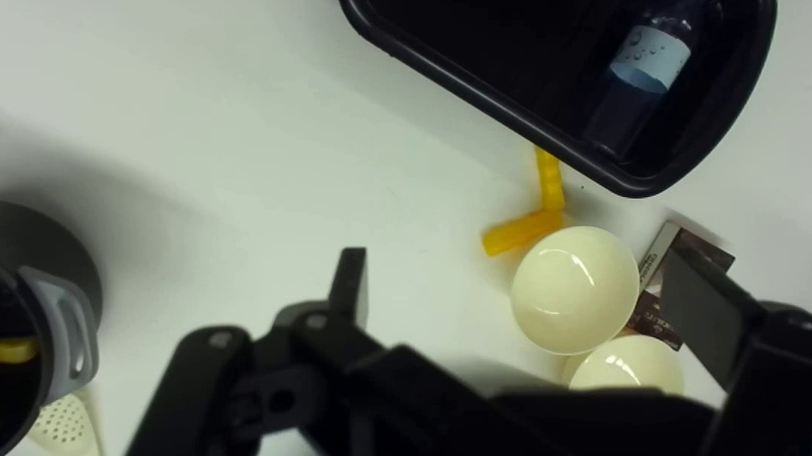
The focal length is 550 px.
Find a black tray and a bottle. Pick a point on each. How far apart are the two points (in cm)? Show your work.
Black tray: at (502, 5), depth ≈ 32.4 cm
Bottle: at (652, 58), depth ≈ 30.7 cm
Difference in the image plane ≈ 8.8 cm
Depth difference = 32.4 − 30.7 = 1.7 cm
Distance = √(difference in the image plane² + depth difference²) = √(8.8² + 1.7²) = 9.0 cm
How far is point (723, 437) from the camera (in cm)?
7.5
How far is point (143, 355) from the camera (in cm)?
33.5
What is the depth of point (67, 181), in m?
0.307
